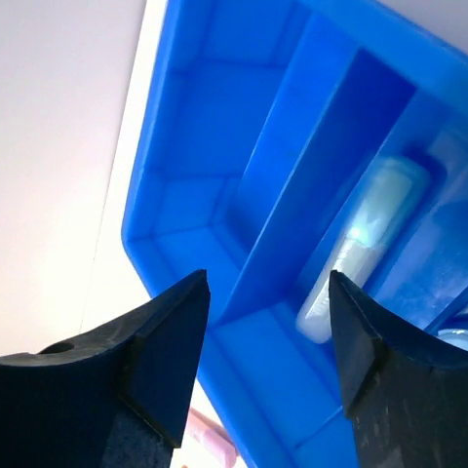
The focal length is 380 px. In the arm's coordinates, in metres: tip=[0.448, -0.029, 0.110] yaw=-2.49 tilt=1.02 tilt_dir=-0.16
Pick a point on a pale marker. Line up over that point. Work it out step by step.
Pale marker: at (367, 244)
Spot straight below the gripper: (370, 251)
Error right in the image ≈ -0.003 m
Error up in the image ≈ 0.003 m
Image right, in the arm's axes = (cos(yaw), sin(yaw)) = (cos(-2.49), sin(-2.49)) = (-0.795, -0.606)
Image up, in the arm's axes = (-sin(yaw), cos(yaw)) = (0.606, -0.795)
Move = error right × image right + error up × image up = -0.003 × (-0.795, -0.606) + 0.003 × (0.606, -0.795) = (0.004, -0.001) m
Target = tip + move = (0.448, -0.029) + (0.004, -0.001) = (0.452, -0.030) m
Distance to move = √(0.004² + (-0.001)²) = 0.004 m
Lined up before moving (within 0.02 m)? 0.004 < 0.02, so yes
